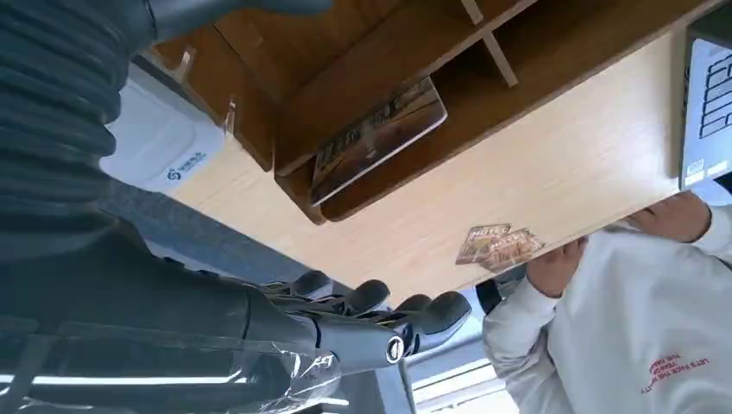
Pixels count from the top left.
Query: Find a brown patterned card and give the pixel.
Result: (376, 138)
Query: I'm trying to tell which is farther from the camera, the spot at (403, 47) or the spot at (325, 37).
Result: spot at (325, 37)
